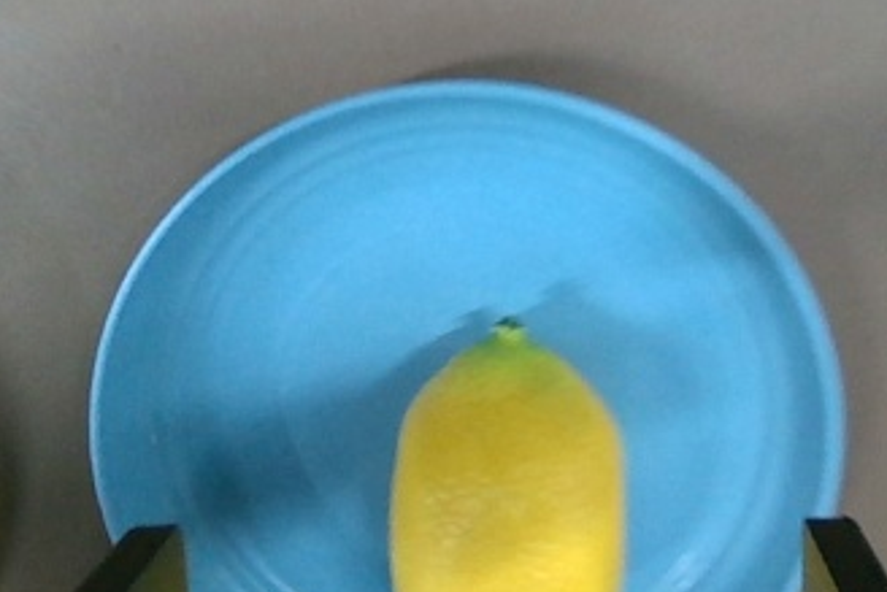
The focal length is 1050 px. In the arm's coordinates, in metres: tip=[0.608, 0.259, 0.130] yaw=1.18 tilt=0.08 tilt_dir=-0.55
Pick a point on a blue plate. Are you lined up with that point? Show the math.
Blue plate: pixel (363, 239)
Where the gripper would land: (527, 292)
Gap right in the image ~ -0.043 m
Gap up in the image ~ 0.016 m
Image right, in the arm's axes = (cos(yaw), sin(yaw)) = (cos(1.18), sin(1.18)) = (0.381, 0.925)
Image up, in the arm's axes = (-sin(yaw), cos(yaw)) = (-0.925, 0.381)
Move = gap right * image right + gap up * image up = -0.043 * (0.381, 0.925) + 0.016 * (-0.925, 0.381) = (-0.031, -0.034) m
Goal = tip + move = (0.608, 0.259) + (-0.031, -0.034) = (0.577, 0.225) m
Distance to move = sqrt((-0.031)**2 + (-0.034)**2) = 0.046 m
Lined up (within 0.02 m)? 0.046 >= 0.02, so no
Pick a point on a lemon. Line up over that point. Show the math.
Lemon: pixel (509, 482)
Where the gripper would land: (527, 292)
Gap right in the image ~ -0.002 m
Gap up in the image ~ -0.028 m
Image right, in the arm's axes = (cos(yaw), sin(yaw)) = (cos(1.18), sin(1.18)) = (0.381, 0.925)
Image up, in the arm's axes = (-sin(yaw), cos(yaw)) = (-0.925, 0.381)
Move = gap right * image right + gap up * image up = -0.002 * (0.381, 0.925) + (-0.028) * (-0.925, 0.381) = (0.025, -0.013) m
Goal = tip + move = (0.608, 0.259) + (0.025, -0.013) = (0.633, 0.246) m
Distance to move = sqrt(0.025**2 + (-0.013)**2) = 0.028 m
Lined up before the move (within 0.02 m)? 0.028 >= 0.02, so no
